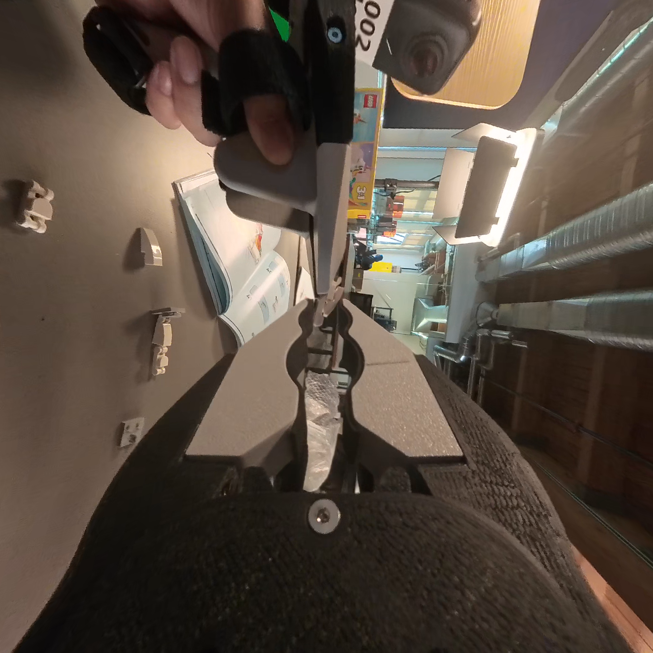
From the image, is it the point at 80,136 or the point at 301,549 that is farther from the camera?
the point at 80,136

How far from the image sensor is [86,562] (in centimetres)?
4.8

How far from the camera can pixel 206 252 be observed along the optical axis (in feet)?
0.821

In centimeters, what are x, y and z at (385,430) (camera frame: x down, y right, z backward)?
(2.7, 1.5, -7.0)

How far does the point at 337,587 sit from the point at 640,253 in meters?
3.858

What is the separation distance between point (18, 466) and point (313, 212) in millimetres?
184

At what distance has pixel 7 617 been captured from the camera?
13.2 cm

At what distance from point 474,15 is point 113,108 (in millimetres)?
205

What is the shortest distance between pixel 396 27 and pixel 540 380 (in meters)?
4.668

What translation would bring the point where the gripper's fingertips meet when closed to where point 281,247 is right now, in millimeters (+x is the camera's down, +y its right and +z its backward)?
(-120, -76, -312)

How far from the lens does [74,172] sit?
14.1 cm

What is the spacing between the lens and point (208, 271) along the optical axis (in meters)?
0.257

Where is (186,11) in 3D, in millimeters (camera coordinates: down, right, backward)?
(-128, -57, -111)

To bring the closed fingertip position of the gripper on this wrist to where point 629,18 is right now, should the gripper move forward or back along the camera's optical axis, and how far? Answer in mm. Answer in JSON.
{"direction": "forward", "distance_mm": 981}

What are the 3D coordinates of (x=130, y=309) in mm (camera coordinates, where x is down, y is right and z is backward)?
(-11, -131, -182)

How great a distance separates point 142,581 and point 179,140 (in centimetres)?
26.1

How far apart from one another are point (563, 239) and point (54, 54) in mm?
3605

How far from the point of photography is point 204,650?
0.121 feet

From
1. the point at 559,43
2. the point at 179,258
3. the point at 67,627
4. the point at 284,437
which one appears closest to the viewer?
the point at 67,627

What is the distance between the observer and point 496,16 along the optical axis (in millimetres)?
443

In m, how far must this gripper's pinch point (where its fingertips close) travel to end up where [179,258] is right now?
0.144

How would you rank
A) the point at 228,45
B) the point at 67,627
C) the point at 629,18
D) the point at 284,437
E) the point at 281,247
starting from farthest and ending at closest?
1. the point at 629,18
2. the point at 281,247
3. the point at 228,45
4. the point at 284,437
5. the point at 67,627

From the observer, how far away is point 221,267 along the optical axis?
0.827 ft

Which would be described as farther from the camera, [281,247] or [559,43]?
[559,43]

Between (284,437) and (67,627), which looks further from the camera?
(284,437)

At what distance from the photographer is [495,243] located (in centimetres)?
58.0

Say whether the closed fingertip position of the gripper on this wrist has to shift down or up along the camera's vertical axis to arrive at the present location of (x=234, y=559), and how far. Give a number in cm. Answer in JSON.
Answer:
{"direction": "down", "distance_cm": 5.2}
